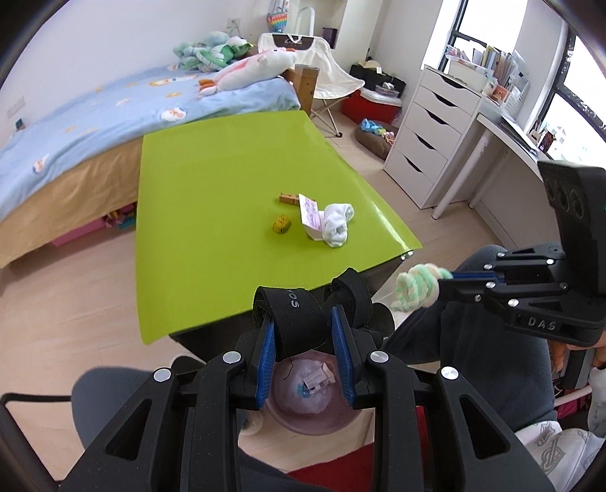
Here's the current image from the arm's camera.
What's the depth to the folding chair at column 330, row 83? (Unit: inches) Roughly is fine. approximately 48 in
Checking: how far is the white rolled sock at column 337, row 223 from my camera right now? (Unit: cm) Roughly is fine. approximately 33 cm
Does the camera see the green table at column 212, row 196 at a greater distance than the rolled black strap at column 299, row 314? yep
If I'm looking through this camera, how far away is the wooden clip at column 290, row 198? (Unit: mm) approximately 384 mm
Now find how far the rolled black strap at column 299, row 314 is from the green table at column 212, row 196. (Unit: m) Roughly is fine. approximately 0.34 m
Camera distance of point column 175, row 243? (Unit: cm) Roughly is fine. approximately 31 cm
